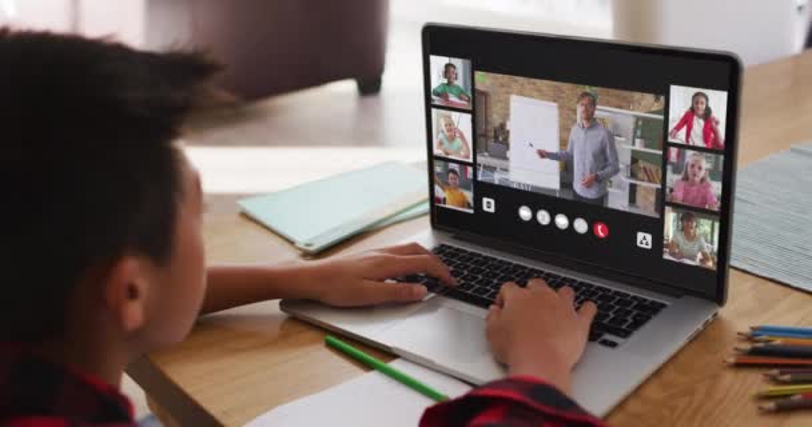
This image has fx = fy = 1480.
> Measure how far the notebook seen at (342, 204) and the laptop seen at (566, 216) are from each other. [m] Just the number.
0.31
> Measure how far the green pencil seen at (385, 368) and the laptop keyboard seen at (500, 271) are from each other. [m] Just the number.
0.21
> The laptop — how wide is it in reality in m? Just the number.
0.37
